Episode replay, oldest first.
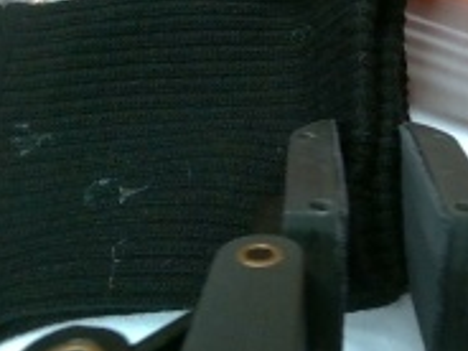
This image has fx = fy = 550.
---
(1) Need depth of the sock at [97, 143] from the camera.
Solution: Approx. 4.5 inches.
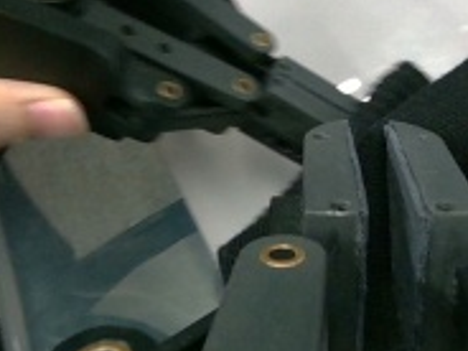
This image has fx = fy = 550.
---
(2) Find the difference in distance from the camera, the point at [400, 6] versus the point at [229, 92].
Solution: Approx. 2.4 inches.
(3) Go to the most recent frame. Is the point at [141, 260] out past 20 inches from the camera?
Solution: No.
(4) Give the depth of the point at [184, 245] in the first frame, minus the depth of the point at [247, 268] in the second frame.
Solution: 1.3 inches.
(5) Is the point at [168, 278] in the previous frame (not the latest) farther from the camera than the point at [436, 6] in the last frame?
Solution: No.
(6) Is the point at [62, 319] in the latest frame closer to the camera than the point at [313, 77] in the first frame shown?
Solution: No.
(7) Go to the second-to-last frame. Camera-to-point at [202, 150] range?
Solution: Approx. 4.1 inches.
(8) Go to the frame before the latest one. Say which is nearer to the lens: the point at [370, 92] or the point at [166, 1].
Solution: The point at [370, 92].
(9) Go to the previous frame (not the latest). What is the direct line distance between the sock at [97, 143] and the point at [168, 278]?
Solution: Approx. 1.3 inches.
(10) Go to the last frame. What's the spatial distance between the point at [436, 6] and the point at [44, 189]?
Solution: Approx. 6.7 inches.
